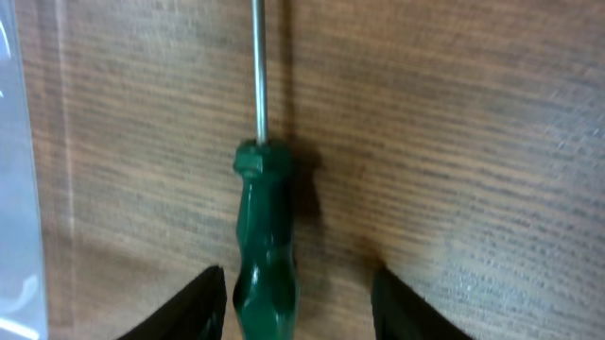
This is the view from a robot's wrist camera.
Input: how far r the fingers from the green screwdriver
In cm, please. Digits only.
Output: 1.4
